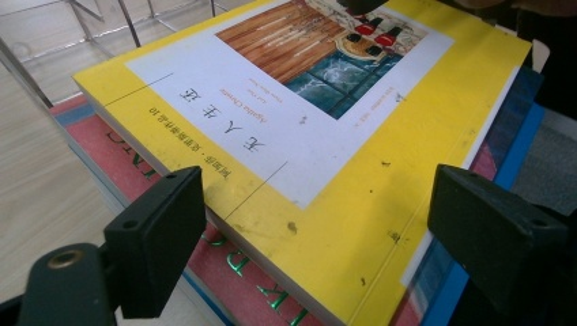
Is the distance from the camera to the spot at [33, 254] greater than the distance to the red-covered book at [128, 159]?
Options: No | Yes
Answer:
Yes
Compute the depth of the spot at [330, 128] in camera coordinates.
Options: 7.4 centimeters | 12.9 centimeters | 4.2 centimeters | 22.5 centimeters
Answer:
12.9 centimeters
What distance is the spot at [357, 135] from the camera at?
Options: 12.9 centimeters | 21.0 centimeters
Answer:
12.9 centimeters
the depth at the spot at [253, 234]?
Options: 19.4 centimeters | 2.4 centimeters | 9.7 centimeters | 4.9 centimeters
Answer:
9.7 centimeters
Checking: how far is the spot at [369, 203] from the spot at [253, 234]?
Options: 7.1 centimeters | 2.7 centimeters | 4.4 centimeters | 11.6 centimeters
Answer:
4.4 centimeters
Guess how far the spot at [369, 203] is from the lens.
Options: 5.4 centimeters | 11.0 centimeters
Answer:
11.0 centimeters
